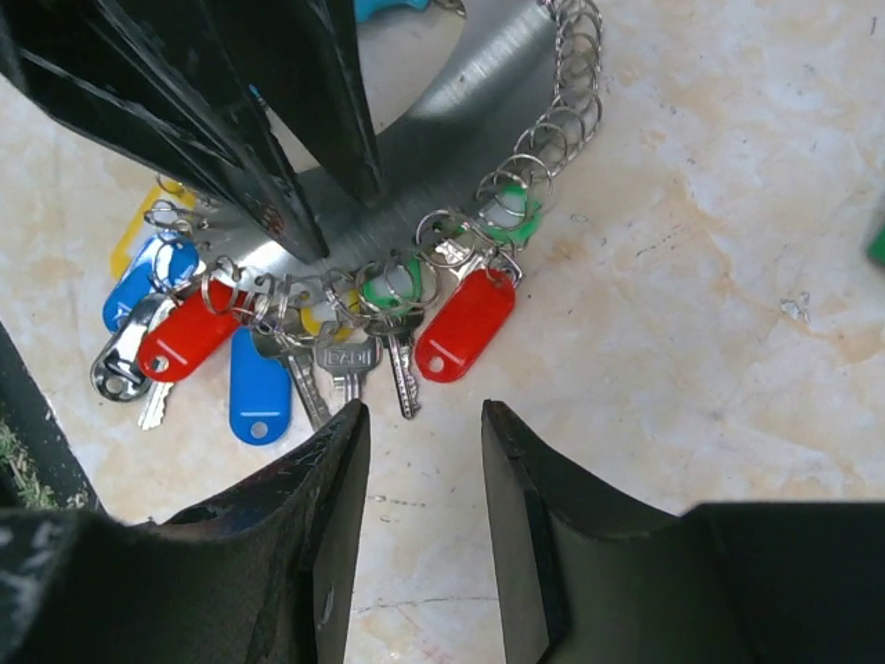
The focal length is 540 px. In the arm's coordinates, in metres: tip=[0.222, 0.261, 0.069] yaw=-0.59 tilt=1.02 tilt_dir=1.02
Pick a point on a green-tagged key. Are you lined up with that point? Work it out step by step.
Green-tagged key: at (512, 199)
Where the gripper would land, going straight down: (440, 412)
Gap right in the picture ≈ 0.028 m
Gap up in the picture ≈ 0.082 m
Picture right, in the arm's axes = (cos(yaw), sin(yaw)) = (cos(-0.59), sin(-0.59)) = (0.831, -0.556)
Picture up, in the arm's axes = (-sin(yaw), cos(yaw)) = (0.556, 0.831)
Move = gap right * picture right + gap up * picture up = 0.028 * (0.831, -0.556) + 0.082 * (0.556, 0.831) = (0.069, 0.053) m
Target = tip + move = (0.222, 0.261) + (0.069, 0.053) = (0.291, 0.314) m
Length of the move = sqrt(0.069^2 + 0.053^2) = 0.087 m
Lined up (within 0.02 m)? 0.087 >= 0.02, so no
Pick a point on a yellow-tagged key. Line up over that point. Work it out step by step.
Yellow-tagged key: at (136, 234)
Where the gripper would land, going straight down: (440, 412)
Gap right in the picture ≈ -0.128 m
Gap up in the picture ≈ 0.073 m
Picture right, in the arm's axes = (cos(yaw), sin(yaw)) = (cos(-0.59), sin(-0.59)) = (0.831, -0.556)
Picture up, in the arm's axes = (-sin(yaw), cos(yaw)) = (0.556, 0.831)
Move = gap right * picture right + gap up * picture up = -0.128 * (0.831, -0.556) + 0.073 * (0.556, 0.831) = (-0.066, 0.132) m
Target = tip + move = (0.222, 0.261) + (-0.066, 0.132) = (0.156, 0.393) m
Length of the move = sqrt((-0.066)^2 + 0.132^2) = 0.148 m
Already lined up (within 0.02 m)? 0.148 >= 0.02, so no
